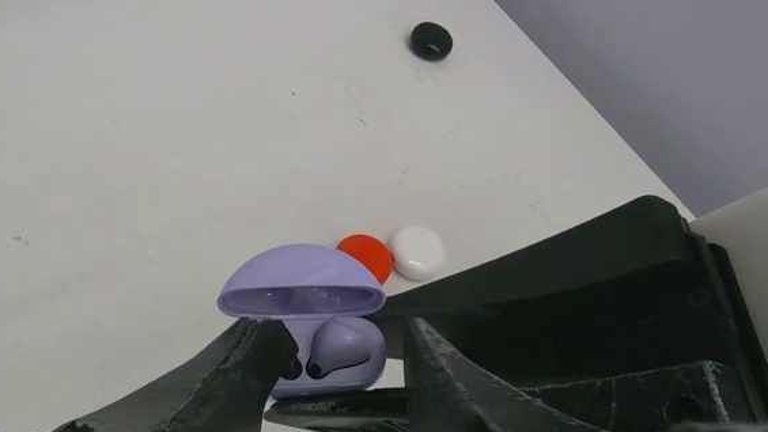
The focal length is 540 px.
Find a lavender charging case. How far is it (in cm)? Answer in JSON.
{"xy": [316, 288], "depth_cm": 14.7}
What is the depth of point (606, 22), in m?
0.62
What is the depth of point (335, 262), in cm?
14.8
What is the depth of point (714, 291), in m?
0.13
